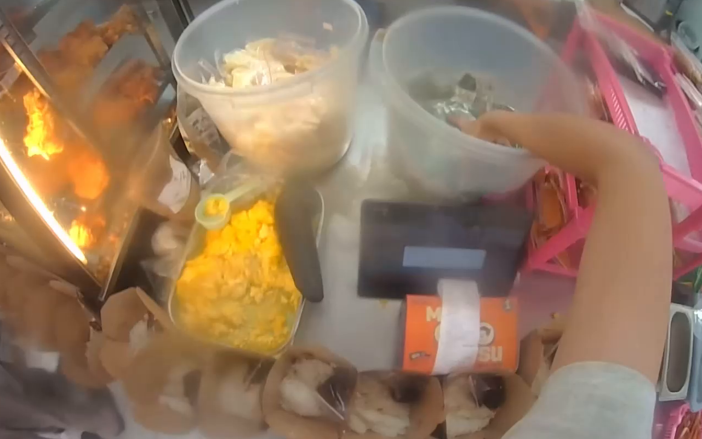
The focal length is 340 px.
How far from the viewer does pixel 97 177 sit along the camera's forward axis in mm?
387

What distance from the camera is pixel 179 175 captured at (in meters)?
0.475

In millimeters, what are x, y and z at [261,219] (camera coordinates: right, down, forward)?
(-138, 0, 511)

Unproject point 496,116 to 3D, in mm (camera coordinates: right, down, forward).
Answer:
(180, -124, 371)

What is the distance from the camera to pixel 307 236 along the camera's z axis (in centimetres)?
47.6

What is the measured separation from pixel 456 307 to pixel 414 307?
5.9 cm

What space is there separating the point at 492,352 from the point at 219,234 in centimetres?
45.9

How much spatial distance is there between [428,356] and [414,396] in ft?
0.217

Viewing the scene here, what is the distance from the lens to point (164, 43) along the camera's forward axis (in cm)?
45.9

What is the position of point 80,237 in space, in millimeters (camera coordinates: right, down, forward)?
(-377, 28, 362)

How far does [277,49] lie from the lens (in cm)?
58.2

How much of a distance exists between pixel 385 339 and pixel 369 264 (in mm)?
128

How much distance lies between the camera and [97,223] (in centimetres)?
40.1

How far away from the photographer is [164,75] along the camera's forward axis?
0.485 metres

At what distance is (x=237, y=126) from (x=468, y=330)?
45.8cm

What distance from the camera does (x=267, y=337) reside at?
487 mm

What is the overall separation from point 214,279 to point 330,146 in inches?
11.91

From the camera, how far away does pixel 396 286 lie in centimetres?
50.3
